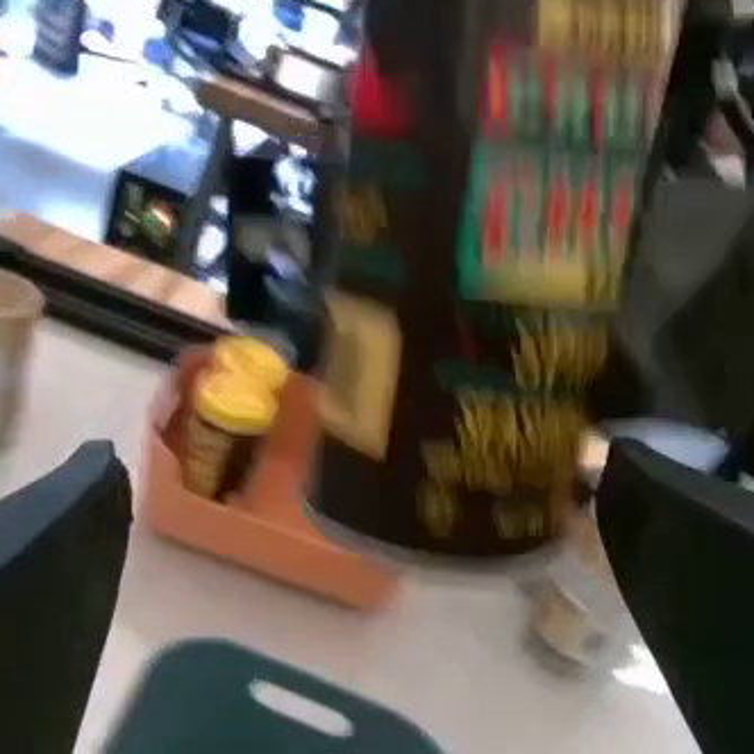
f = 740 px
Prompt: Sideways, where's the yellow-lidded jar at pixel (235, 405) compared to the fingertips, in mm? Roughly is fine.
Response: left 47 mm

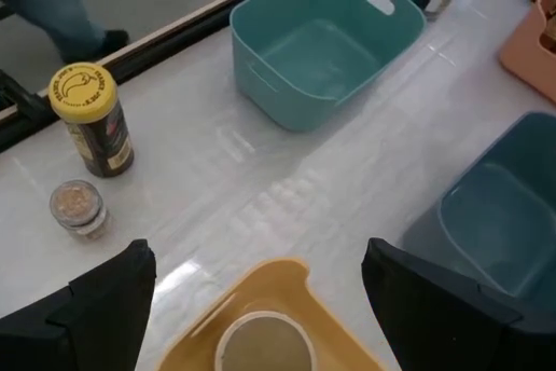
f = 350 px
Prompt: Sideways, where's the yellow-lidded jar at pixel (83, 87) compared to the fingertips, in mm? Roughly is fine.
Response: left 119 mm

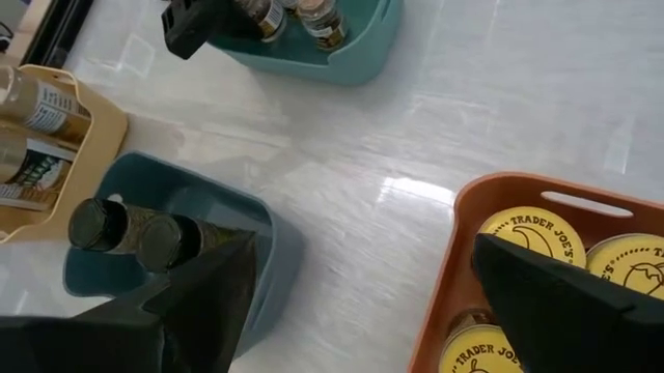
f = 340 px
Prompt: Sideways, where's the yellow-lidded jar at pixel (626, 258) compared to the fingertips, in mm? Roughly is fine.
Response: right 124 mm

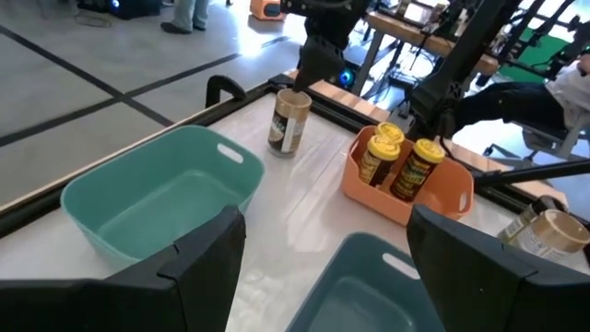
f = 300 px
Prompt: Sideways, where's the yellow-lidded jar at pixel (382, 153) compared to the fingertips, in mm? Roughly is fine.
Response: right 116 mm

